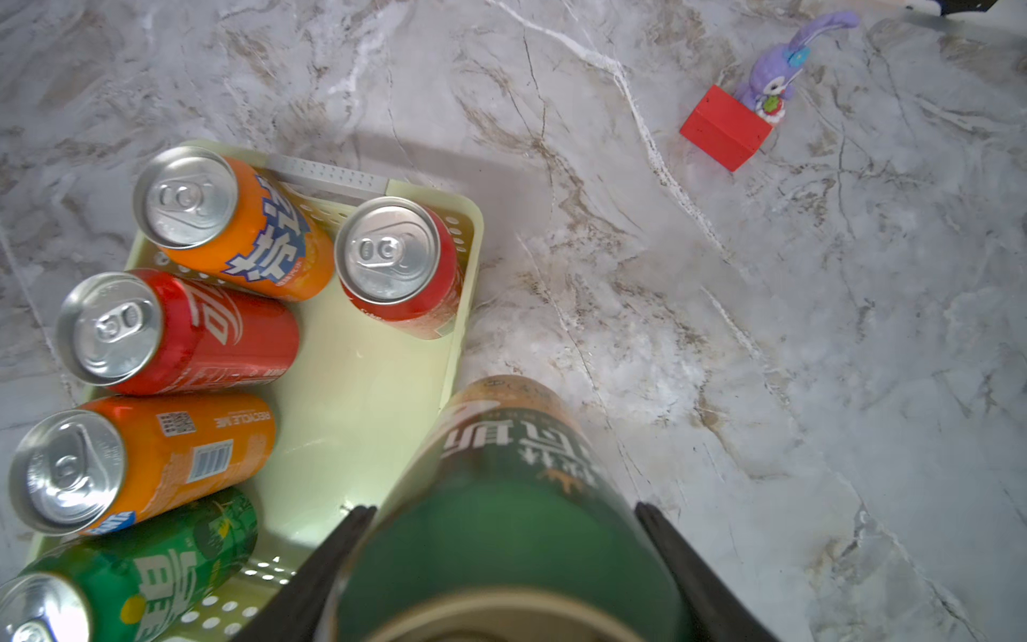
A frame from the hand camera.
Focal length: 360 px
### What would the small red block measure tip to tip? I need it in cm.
5.7 centimetres

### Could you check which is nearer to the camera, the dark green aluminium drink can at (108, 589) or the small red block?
The dark green aluminium drink can

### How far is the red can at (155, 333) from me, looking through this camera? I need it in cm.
18.0 centimetres

